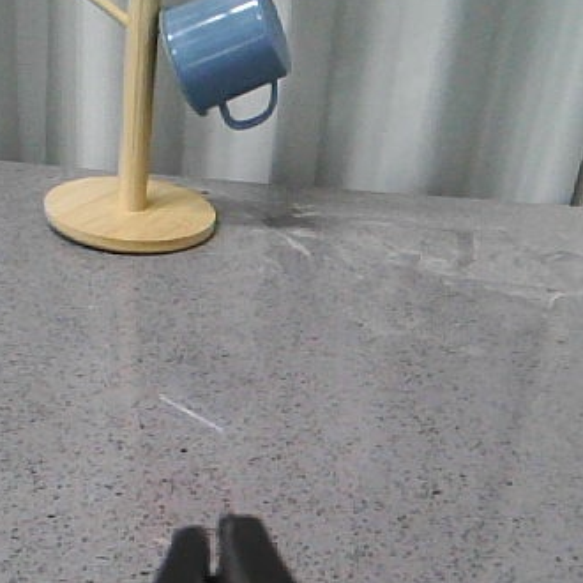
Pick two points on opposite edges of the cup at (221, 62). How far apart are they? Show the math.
Actual size ≈ 7.4 cm
Endpoints: (179, 79), (284, 38)
Size in the image = √((284 - 179)² + (79 - 38)²) = 113 px
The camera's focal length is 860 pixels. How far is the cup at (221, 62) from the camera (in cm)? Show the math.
Depth = focal length · actual size / size in the image = 860 · 7.4 / 113 = 56.3 cm
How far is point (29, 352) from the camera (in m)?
0.455
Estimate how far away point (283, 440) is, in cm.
39.8
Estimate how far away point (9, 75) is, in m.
0.740
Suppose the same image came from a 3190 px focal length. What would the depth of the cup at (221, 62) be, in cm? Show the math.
Depth = focal length · actual size / size in the image = 3190 · 7.4 / 113 = 208.9 cm
